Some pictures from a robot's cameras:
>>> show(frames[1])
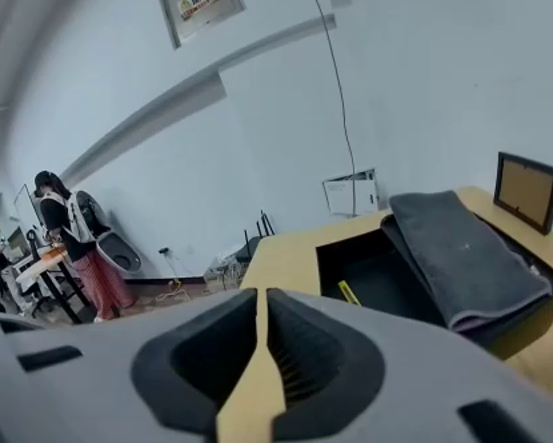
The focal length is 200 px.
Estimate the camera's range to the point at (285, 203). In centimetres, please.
About 117.1 centimetres

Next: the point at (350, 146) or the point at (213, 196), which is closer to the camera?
The point at (350, 146)

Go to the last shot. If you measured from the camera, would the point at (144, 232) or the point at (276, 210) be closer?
The point at (276, 210)

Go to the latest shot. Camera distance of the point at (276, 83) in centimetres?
About 86.5 centimetres

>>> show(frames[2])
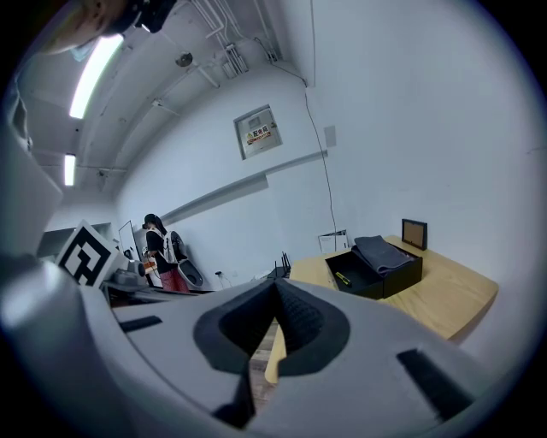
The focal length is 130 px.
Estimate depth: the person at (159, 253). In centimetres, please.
About 135.0 centimetres

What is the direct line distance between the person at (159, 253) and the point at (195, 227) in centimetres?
About 62.5 centimetres

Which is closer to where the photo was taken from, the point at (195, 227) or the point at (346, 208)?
The point at (346, 208)

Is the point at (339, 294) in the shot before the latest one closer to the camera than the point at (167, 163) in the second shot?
Yep

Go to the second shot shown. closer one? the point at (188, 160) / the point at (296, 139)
The point at (296, 139)

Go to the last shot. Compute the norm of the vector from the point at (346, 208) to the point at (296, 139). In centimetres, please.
About 83.0 centimetres

